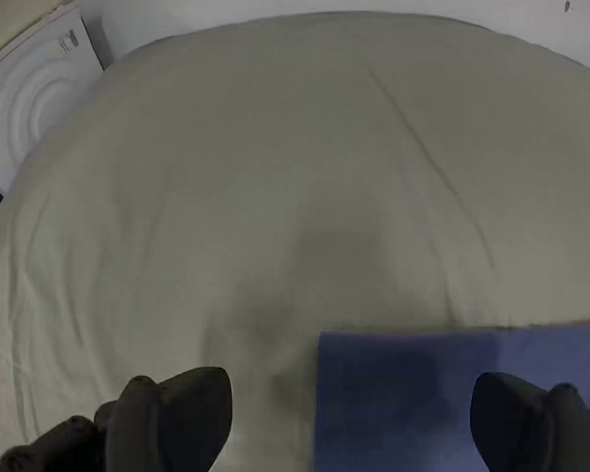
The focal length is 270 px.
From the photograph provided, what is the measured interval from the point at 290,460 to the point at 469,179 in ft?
0.67

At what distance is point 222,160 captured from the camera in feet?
0.69

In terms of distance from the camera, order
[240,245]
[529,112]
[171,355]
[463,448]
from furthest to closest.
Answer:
1. [529,112]
2. [240,245]
3. [171,355]
4. [463,448]

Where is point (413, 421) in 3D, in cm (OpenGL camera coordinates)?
(4.9, -8.4, -9.1)

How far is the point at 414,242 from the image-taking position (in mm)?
140

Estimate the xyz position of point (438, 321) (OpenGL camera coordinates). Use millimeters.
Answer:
(70, -43, -113)

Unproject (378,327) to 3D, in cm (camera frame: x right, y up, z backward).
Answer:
(3.9, -4.4, -11.9)

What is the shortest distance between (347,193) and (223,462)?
0.17m

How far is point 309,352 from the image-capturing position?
0.390ft

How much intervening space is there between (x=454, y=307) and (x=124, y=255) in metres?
0.22

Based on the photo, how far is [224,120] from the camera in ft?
0.81

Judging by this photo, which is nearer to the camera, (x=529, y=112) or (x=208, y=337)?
(x=208, y=337)

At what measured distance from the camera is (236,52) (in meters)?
0.40

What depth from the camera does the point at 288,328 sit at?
12.7 cm

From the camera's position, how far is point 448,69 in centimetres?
27.2

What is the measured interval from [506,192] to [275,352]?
184mm

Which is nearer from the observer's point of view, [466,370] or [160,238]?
[466,370]

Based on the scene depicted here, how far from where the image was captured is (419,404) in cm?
9.5

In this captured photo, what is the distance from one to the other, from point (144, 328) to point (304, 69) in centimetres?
31.8

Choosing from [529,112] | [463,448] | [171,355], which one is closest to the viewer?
[463,448]

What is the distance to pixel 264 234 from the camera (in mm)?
161

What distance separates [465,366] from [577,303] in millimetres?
94

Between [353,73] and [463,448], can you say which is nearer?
[463,448]
